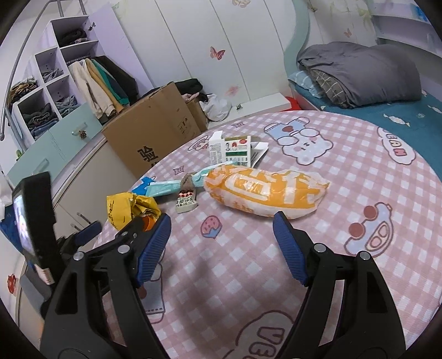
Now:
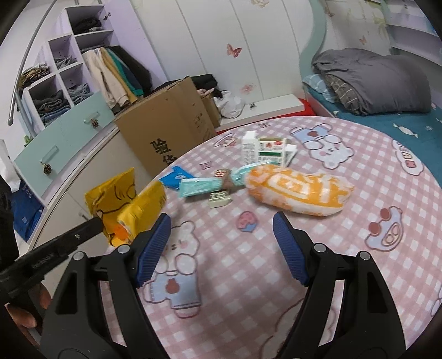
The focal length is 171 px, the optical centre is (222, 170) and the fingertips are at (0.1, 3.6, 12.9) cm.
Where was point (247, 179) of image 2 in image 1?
[204, 182]
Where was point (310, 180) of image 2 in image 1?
[272, 179]
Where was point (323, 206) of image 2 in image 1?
[288, 208]
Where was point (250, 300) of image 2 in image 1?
[210, 309]
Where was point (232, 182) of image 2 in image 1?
[193, 185]
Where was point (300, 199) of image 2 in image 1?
[260, 201]
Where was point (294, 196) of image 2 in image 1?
[253, 198]
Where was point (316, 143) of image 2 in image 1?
[291, 138]
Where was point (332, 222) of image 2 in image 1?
[304, 225]
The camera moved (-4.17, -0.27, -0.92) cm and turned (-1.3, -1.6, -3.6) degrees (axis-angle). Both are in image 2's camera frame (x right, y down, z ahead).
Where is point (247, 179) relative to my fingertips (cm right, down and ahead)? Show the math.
In image 1: (204, 182)
Lens distortion: small
With the camera's turn undone = (204, 182) rotated by (1.3, 1.6, 3.6) degrees = (208, 177)
Parallax in x = 208 - 247 = -39 px
Pixels from centre = 208 - 222 = -14 px
Depth = (focal length · move right - pixels from centre · move ahead) / parallax = (171 · (-4.17) - (-14) · (-0.92)) / (-39) = (-713.07 - 12.88) / (-39) = -725.95 / (-39) = 18.6 cm
Right of the camera = (x - centre x) · depth / focal length = (247 - 222) · 18.6 / 171 = 2.7 cm
Down from the camera = (y - centre y) · depth / focal length = (179 - 170) · 18.6 / 171 = 1.0 cm
Offset = (right, down, depth) - fingertips = (2.7, 1.0, 18.6) - (0.1, 3.6, 12.9) = (2.6, -2.6, 5.7) cm
Between the fingers? no
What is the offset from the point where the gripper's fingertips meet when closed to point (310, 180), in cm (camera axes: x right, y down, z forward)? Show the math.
In image 1: (272, 179)
Lens distortion: too large to triangulate
Depth by eye ≈ 16.2 cm
Right of the camera ≈ 9.2 cm
Down from the camera ≈ 1.1 cm
Offset = (right, down, depth) - fingertips = (9.2, 1.1, 16.2) - (0.1, 3.6, 12.9) = (9.1, -2.5, 3.3) cm
Between the fingers? no
